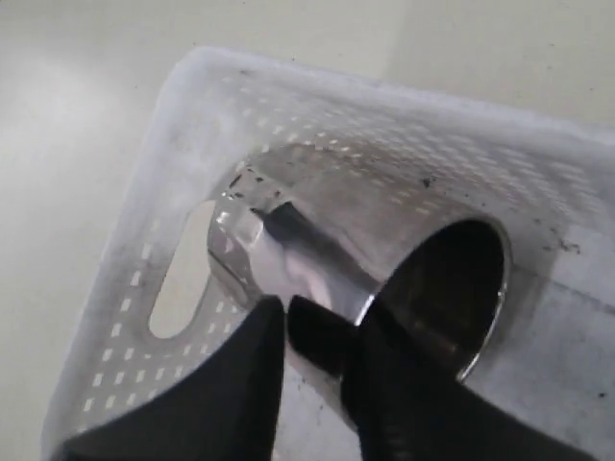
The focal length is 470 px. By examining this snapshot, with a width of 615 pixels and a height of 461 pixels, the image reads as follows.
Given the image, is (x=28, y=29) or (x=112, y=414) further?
(x=28, y=29)

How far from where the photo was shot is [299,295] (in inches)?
4.57

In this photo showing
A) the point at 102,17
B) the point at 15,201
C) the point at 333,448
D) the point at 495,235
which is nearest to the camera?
the point at 495,235

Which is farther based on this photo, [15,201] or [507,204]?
[15,201]

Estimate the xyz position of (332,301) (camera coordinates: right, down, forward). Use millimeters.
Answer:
(6, 20, 109)

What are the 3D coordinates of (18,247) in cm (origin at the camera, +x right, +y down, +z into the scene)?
(-25.1, 3.0, 41.8)

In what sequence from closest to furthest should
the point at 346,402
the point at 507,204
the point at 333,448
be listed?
the point at 346,402 → the point at 507,204 → the point at 333,448

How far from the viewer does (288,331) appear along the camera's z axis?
12.1 centimetres

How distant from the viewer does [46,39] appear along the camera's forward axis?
17.84 inches

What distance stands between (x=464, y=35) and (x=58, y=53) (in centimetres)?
38.4

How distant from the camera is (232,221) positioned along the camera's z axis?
13.7 centimetres

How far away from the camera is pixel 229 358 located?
8.4 centimetres

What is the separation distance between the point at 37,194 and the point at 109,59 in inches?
5.39

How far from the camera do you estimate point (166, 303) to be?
27.1 centimetres

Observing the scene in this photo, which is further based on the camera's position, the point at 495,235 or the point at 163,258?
the point at 163,258

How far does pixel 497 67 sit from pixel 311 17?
3.97 inches

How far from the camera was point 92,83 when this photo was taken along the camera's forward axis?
37.6cm

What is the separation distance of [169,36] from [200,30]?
0.03 m

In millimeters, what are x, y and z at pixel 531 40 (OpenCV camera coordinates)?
(77, -59, 164)

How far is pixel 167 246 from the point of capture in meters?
0.16

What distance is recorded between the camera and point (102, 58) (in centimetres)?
37.2

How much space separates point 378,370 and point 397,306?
7.3 centimetres

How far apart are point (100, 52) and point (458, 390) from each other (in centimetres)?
38.6
